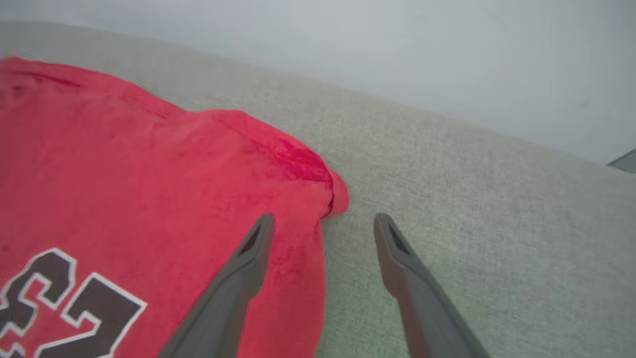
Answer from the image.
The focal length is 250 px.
The pale wall at [397, 49] has a depth from the camera of 31.8cm.
The distance from the camera to pixel [429, 284] is 7.3cm.
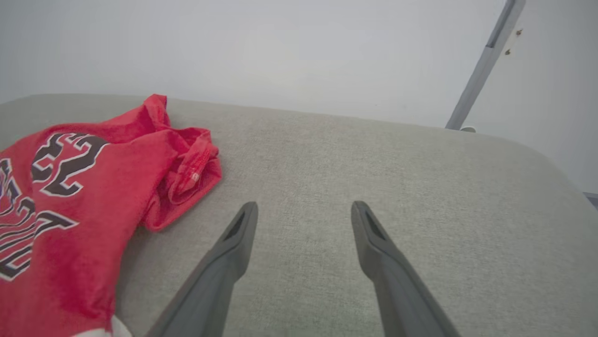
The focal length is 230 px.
The grey pole at [486, 60] has a depth from the camera of 49.2cm.
The distance from the camera to pixel [161, 214] is 22.2cm.
